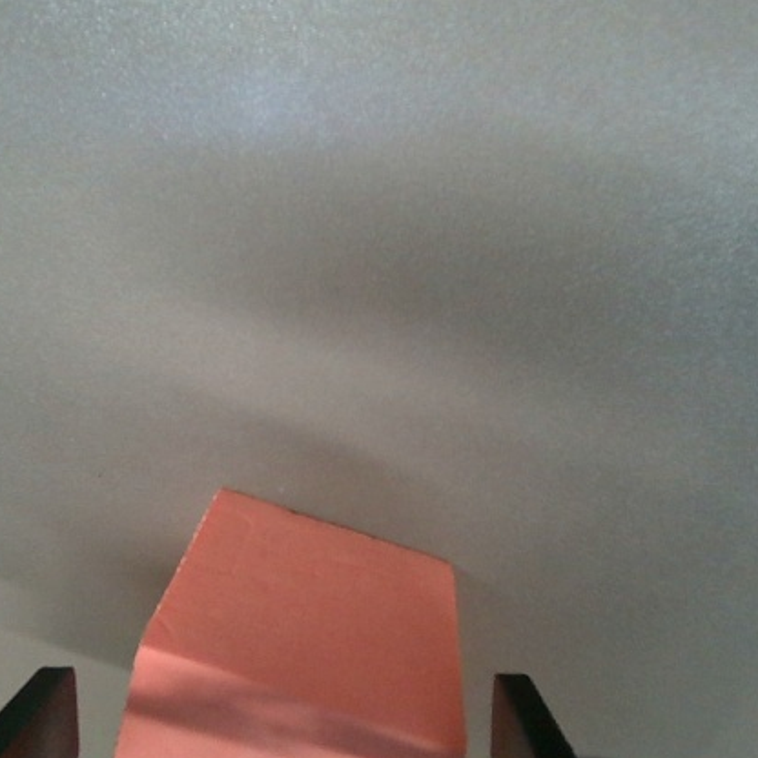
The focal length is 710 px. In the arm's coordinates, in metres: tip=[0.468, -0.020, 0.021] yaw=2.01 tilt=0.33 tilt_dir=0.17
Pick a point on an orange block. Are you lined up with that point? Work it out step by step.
Orange block: pixel (290, 709)
Spot straight below the gripper: (285, 708)
Error right in the image: about 0.006 m
Error up in the image: about 0.028 m
Image right, in the arm's axes = (cos(yaw), sin(yaw)) = (cos(2.01), sin(2.01)) = (-0.425, 0.905)
Image up, in the arm's axes = (-sin(yaw), cos(yaw)) = (-0.905, -0.425)
Move = error right * image right + error up * image up = 0.006 * (-0.425, 0.905) + 0.028 * (-0.905, -0.425) = (-0.028, -0.006) m
Target = tip + move = (0.468, -0.020) + (-0.028, -0.006) = (0.440, -0.026) m
Distance to move = sqrt((-0.028)^2 + (-0.006)^2) = 0.029 m
Lined up (within 0.02 m)? 0.029 >= 0.02, so no
